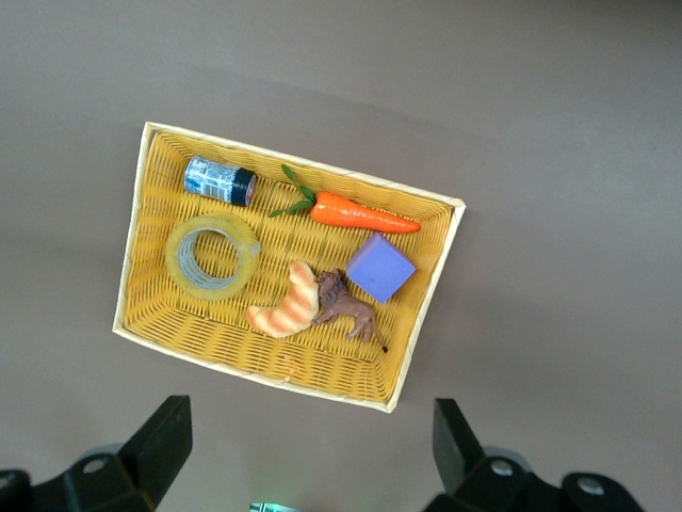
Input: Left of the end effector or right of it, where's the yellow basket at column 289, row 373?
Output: left
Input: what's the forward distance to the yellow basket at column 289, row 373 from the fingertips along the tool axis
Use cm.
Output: 36.7
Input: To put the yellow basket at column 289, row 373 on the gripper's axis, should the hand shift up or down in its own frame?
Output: down
